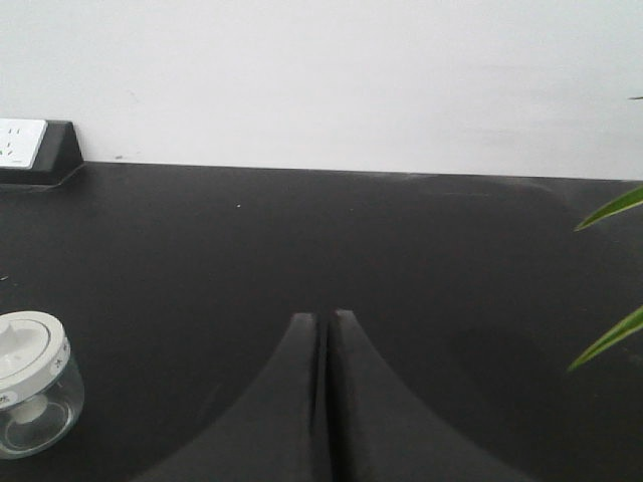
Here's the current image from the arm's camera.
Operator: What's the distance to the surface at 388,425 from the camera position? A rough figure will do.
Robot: approximately 74 millimeters
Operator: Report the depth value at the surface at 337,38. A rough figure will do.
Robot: approximately 691 millimeters
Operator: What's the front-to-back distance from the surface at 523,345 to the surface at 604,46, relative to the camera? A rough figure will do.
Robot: approximately 225 millimeters
